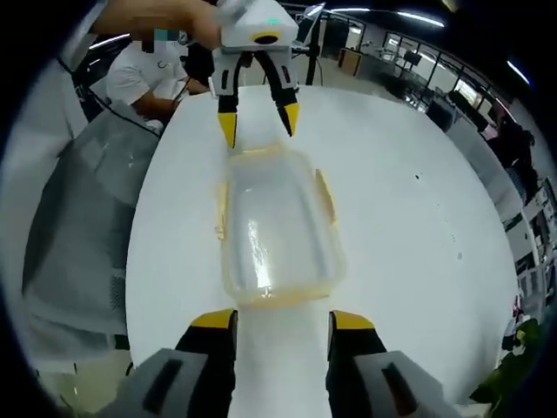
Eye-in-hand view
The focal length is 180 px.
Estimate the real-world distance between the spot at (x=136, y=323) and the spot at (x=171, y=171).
Roughly 0.267m.
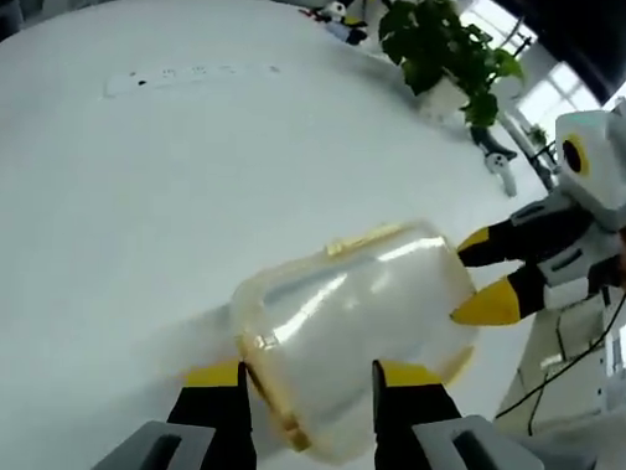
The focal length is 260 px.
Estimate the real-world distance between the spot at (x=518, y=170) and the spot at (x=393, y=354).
Roughly 1.171m.
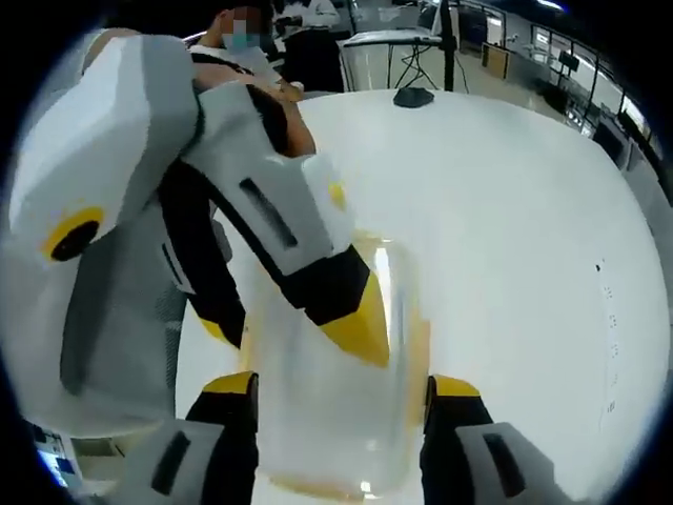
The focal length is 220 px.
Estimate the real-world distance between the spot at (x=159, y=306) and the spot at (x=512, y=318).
Roughly 0.438m.
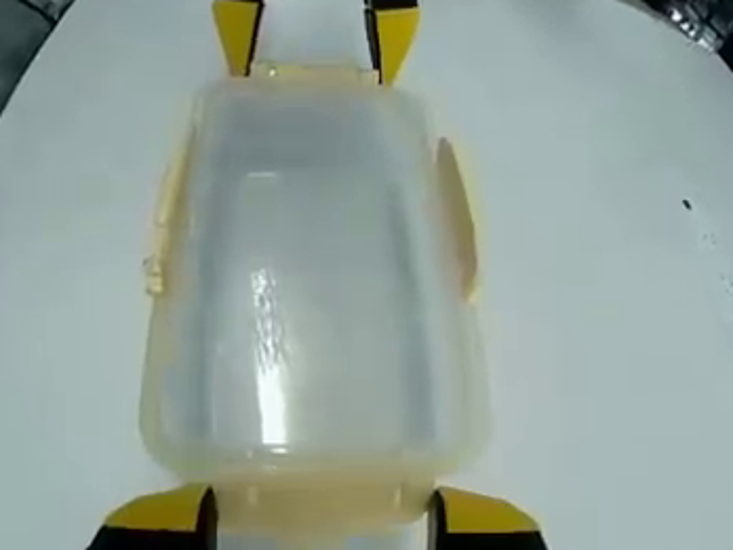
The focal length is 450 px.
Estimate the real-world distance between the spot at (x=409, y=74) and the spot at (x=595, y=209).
Roughly 0.176m.
